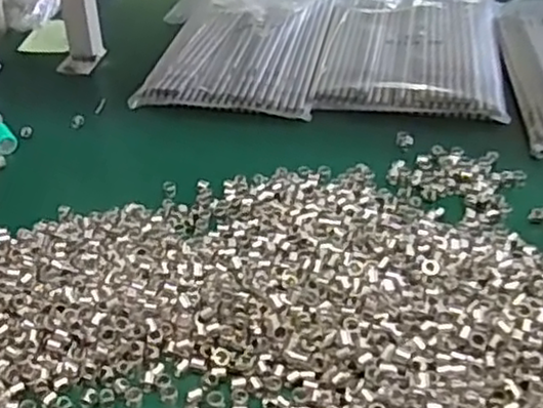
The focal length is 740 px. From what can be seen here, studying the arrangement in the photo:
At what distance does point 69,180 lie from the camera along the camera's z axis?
2.211 feet

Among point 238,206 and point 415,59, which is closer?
point 238,206

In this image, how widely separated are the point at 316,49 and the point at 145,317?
44.1cm

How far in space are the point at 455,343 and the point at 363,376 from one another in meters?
0.062

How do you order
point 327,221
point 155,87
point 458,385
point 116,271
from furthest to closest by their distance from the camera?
point 155,87
point 327,221
point 116,271
point 458,385

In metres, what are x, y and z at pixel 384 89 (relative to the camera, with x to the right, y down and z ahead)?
(0.112, -0.114, 0.742)

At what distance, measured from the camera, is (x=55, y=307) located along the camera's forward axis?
486 mm

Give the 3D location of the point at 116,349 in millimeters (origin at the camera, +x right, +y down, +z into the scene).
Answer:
(-99, 92, 468)

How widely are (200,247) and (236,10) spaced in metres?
0.436

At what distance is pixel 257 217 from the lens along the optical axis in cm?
59.0

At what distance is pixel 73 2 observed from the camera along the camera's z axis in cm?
82.1

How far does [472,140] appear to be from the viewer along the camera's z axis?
0.684m

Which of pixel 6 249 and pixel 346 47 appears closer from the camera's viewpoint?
pixel 6 249

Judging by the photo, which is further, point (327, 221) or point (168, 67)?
point (168, 67)

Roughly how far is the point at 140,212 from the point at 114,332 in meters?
0.139

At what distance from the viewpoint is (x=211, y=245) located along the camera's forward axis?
1.822ft

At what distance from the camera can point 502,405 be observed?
43.8cm

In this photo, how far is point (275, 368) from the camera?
46.2 centimetres

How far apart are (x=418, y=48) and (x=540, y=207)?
28.5cm

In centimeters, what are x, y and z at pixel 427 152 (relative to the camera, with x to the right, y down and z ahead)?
(13.7, -4.6, 66.6)

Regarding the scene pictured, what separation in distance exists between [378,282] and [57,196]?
312 millimetres

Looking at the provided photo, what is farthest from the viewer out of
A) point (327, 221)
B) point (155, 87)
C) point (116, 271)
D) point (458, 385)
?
point (155, 87)

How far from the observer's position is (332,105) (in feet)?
2.414
